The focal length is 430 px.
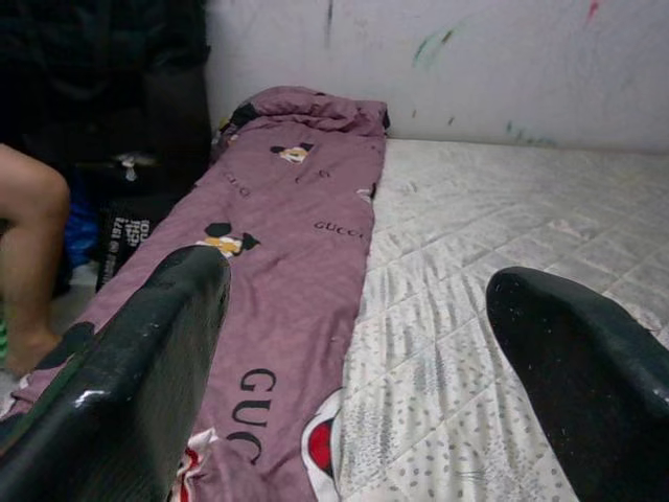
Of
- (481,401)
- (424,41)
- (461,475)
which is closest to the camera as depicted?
(461,475)

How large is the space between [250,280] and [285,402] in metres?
0.25

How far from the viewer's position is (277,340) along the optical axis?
1.834ft

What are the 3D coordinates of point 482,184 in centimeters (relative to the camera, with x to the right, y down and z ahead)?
(36.9, -16.9, 106.6)

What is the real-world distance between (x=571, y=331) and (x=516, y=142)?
143.8 cm

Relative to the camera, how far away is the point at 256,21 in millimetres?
1234

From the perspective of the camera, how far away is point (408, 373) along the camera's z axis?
54.2 cm

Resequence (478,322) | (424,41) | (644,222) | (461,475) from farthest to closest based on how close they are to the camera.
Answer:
(424,41) → (644,222) → (478,322) → (461,475)

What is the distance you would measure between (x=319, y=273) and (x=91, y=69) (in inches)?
28.64

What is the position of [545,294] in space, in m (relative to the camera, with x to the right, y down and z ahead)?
(0.040, 0.008, 0.080)

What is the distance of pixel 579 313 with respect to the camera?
71 mm

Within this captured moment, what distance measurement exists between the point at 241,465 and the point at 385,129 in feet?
3.69

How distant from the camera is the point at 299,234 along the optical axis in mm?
792

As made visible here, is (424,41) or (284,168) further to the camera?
(424,41)

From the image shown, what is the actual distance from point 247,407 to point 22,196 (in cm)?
71.5

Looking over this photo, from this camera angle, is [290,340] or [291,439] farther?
[290,340]

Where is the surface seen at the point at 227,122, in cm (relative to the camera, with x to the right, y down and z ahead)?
(-34.1, -40.0, 131.0)

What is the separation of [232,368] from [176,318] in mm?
481

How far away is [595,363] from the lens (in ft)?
0.22

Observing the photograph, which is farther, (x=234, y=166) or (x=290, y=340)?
(x=234, y=166)

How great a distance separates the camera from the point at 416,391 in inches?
20.40

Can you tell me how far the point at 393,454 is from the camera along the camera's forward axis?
0.45m

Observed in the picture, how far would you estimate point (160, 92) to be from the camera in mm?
1045
